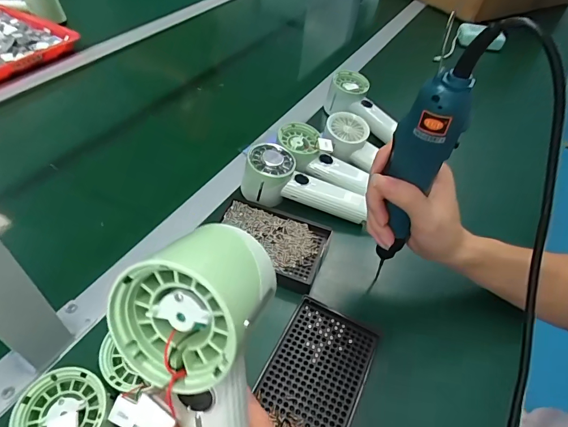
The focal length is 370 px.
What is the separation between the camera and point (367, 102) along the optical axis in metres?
0.638

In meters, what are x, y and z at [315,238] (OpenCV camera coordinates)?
(0.039, 0.031, 0.463)

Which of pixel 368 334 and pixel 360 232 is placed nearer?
pixel 368 334

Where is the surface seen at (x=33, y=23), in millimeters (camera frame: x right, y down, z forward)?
(-525, -397, 778)

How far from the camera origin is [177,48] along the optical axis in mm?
1226

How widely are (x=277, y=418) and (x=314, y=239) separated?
0.678ft

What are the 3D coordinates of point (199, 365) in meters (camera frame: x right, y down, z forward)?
(-0.040, 0.072, 0.176)

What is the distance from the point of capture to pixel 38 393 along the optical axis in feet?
0.919

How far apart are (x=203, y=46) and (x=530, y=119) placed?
1003 millimetres

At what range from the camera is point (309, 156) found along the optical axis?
51.2 cm

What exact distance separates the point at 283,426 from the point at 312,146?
0.347 meters

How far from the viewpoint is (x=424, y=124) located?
27.4 cm

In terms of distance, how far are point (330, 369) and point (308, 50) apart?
1518mm

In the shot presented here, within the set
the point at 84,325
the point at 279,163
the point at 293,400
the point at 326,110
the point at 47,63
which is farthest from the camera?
the point at 47,63

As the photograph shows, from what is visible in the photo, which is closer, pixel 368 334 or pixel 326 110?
pixel 368 334

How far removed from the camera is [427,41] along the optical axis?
844 mm

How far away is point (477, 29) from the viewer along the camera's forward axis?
87.8 centimetres

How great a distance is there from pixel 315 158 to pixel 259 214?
0.372 ft

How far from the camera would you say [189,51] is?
127.9cm

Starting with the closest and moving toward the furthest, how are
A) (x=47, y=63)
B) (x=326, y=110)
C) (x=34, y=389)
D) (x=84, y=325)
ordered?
(x=34, y=389) → (x=84, y=325) → (x=326, y=110) → (x=47, y=63)

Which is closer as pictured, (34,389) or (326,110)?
(34,389)

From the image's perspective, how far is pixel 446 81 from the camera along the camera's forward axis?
0.258 meters

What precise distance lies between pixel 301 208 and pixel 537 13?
94.0 centimetres
